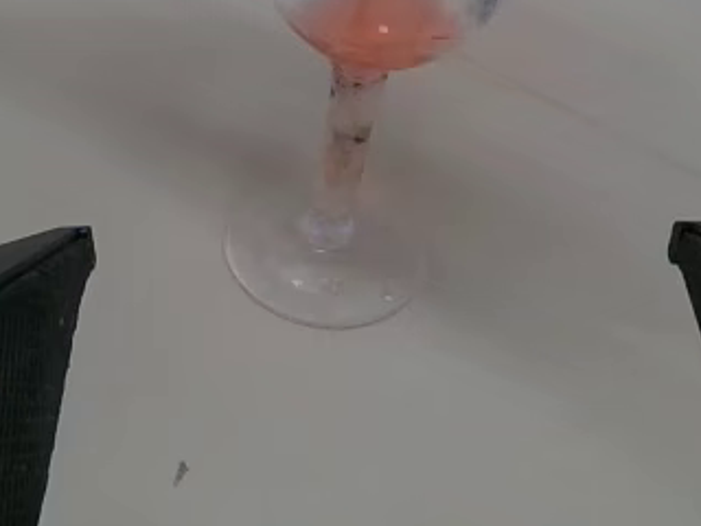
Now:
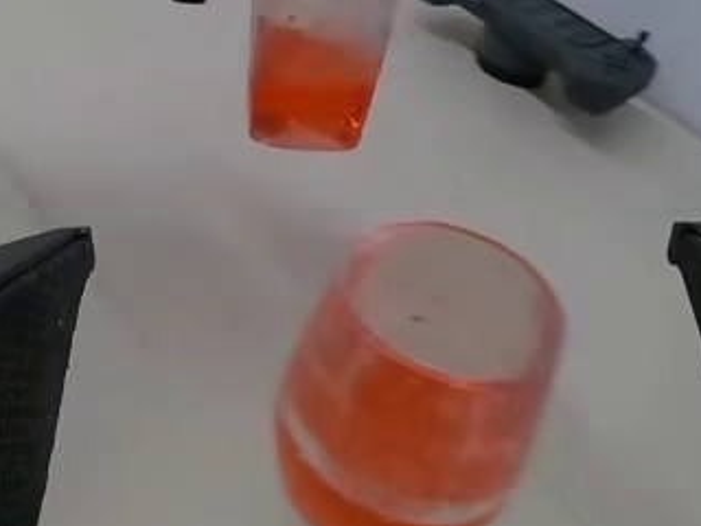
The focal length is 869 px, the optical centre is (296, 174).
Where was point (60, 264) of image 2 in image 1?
on the gripper
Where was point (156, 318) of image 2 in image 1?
[60, 16]
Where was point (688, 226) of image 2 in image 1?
on the gripper
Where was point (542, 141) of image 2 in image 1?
out of view
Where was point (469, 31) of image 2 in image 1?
out of view
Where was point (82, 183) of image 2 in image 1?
out of view
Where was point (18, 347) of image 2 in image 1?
on the gripper
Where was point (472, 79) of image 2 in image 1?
out of view
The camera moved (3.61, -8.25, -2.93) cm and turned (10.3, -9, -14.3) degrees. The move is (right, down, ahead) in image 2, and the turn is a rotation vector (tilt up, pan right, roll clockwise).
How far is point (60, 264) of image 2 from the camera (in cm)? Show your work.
In image 1: it moves with the camera, so can't triangulate
Depth by eye ≈ 9.2 cm
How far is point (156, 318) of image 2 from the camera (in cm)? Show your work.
In image 1: (60, 16)
Lens distortion: small
Without the rotation = (60, 16) rotated by (-10.3, 9, 14.3) degrees = (229, 141)
Disparity in y = 141 - 318 = -177 px
Pixels from centre = 141 - 174 = -33 px
Depth = (focal length * move down - pixels from centre * move ahead) / disparity = (869 * (-8.25) - (-33) * (-2.93)) / (-177) = (-7169.25 - 96.69) / (-177) = -7265.94 / (-177) = 41.1 cm
